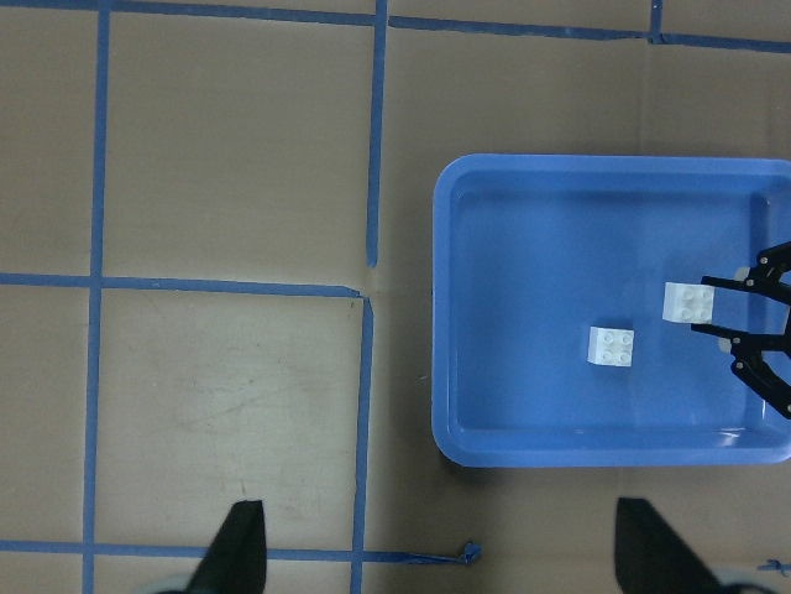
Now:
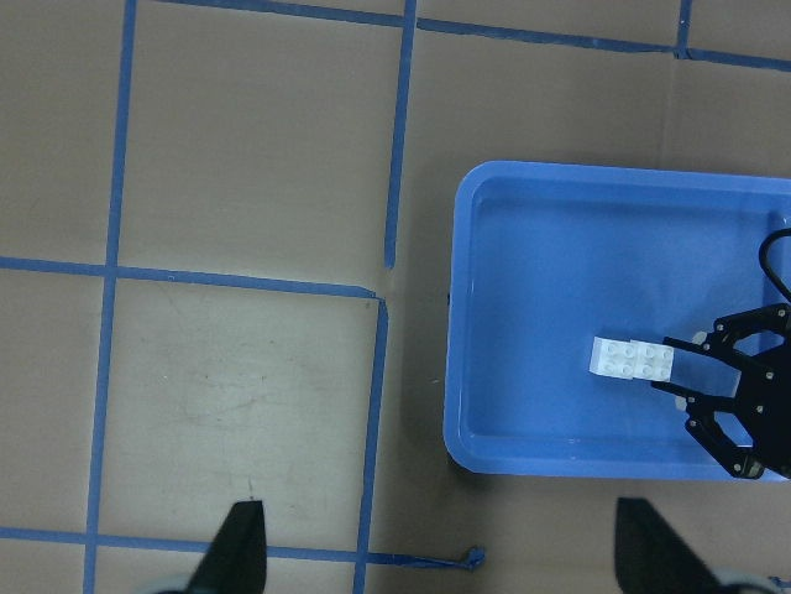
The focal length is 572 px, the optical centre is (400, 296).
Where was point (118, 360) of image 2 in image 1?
[106, 370]
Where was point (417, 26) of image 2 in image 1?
[388, 24]
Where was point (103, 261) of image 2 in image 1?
[87, 272]
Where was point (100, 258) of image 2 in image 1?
[85, 269]
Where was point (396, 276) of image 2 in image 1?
[379, 274]
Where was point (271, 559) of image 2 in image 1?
[268, 560]
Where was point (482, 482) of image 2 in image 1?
[476, 475]
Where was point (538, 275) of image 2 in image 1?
[521, 267]
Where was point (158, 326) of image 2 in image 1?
[145, 334]
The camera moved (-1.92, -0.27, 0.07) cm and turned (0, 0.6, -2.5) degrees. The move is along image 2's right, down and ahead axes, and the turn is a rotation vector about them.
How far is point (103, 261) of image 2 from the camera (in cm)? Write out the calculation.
Match in image 1: (87, 272)
Lens distortion: small
Without the rotation = (87, 272) rotated by (0, -0.6, 2.5) degrees = (81, 258)
Shift in x = 81 − 103 = -22 px
Pixels from centre = 81 − 400 = -319 px
Depth = (focal length × move right − pixels from centre × move ahead) ÷ shift = (572 × (-1.92) − (-319) × 0.07) ÷ (-22) = (-1098.24 − (-22.33)) ÷ (-22) = -1075.91 ÷ (-22) = 48.9 cm
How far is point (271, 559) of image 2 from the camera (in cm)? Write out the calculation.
Match in image 1: (268, 560)
Lens distortion: small
Without the rotation = (268, 560) rotated by (0, -0.6, 2.5) degrees = (250, 555)
Shift in x = 250 − 271 = -21 px
Pixels from centre = 250 − 400 = -150 px
Depth = (focal length × move right − pixels from centre × move ahead) ÷ shift = (572 × (-1.92) − (-150) × 0.07) ÷ (-21) = (-1098.24 − (-10.5)) ÷ (-21) = -1087.74 ÷ (-21) = 51.8 cm
